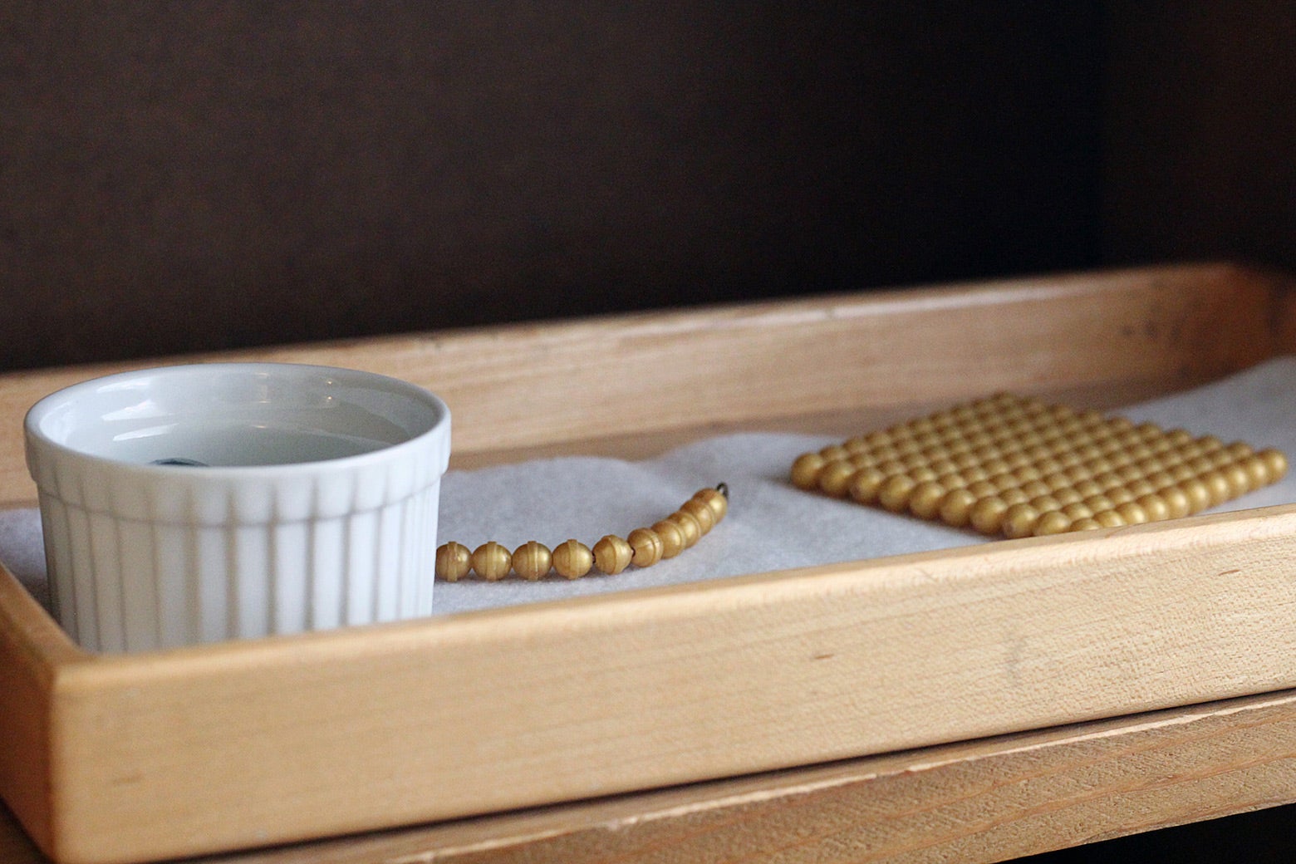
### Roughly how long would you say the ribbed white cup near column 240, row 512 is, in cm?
7.5 cm

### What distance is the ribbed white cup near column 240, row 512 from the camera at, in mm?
400 mm

